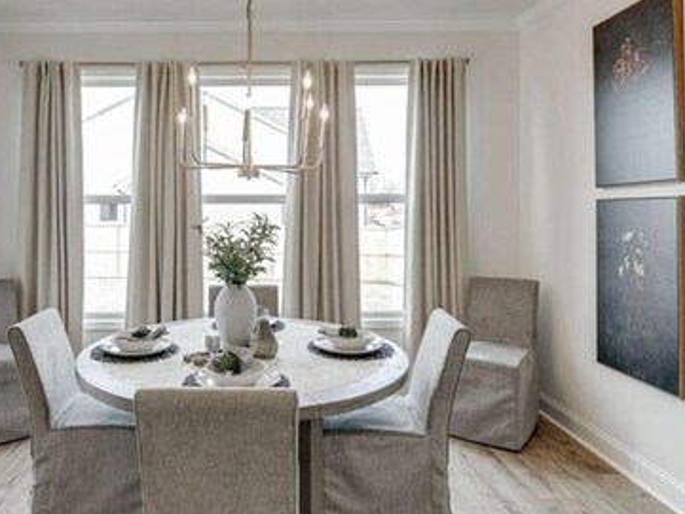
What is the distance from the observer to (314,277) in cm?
422

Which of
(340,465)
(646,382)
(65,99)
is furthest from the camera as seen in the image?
(65,99)

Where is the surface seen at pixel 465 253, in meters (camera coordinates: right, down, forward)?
(0.85, -0.04, 4.42)

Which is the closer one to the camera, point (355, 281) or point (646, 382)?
point (646, 382)

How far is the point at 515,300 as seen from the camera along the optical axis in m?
4.16

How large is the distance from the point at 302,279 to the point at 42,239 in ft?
6.20

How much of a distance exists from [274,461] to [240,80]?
3.17 meters

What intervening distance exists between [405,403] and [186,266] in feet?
6.41

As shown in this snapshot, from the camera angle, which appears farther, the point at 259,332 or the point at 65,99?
the point at 65,99

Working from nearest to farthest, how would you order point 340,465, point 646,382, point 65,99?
1. point 340,465
2. point 646,382
3. point 65,99

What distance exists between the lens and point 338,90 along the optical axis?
13.9ft

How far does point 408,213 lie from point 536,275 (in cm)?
99

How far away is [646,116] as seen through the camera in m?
3.18

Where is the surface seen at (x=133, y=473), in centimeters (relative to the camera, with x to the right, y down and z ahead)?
(-87, 89, 239)

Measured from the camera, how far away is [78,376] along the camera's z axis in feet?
7.54

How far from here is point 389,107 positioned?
4.49 metres

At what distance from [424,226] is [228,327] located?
7.10ft

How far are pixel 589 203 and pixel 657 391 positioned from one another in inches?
43.8

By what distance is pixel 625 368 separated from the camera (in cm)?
347

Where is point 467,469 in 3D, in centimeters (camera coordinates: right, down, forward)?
(66, 116, 350)

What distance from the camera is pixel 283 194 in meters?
4.40

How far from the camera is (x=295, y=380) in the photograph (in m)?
2.34

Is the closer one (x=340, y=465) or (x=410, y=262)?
(x=340, y=465)
